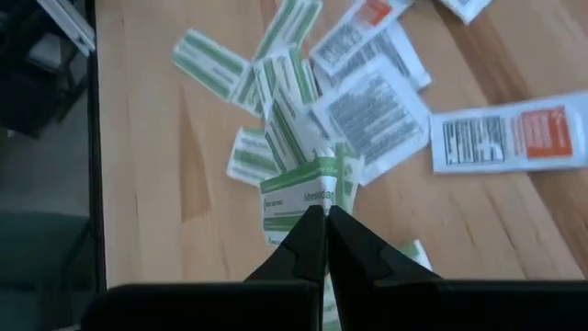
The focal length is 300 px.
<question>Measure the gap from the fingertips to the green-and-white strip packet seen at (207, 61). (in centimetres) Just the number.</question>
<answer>19.3</answer>
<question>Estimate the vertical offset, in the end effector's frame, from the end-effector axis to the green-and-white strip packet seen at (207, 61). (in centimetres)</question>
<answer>up: 5.0</answer>
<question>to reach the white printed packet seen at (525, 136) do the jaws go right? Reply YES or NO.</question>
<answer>YES.</answer>
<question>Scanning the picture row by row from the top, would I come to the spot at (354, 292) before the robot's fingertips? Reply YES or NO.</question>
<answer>NO.</answer>
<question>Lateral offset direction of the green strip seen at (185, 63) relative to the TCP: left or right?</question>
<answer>left</answer>
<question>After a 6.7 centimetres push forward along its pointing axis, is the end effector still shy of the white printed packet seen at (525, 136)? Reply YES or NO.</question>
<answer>NO.</answer>
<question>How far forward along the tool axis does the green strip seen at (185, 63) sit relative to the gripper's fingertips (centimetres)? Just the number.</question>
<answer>17.9</answer>
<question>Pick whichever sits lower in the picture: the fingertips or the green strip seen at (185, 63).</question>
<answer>The fingertips.</answer>
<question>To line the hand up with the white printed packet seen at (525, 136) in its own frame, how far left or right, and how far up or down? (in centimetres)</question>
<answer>right: 9.0, up: 2.1</answer>
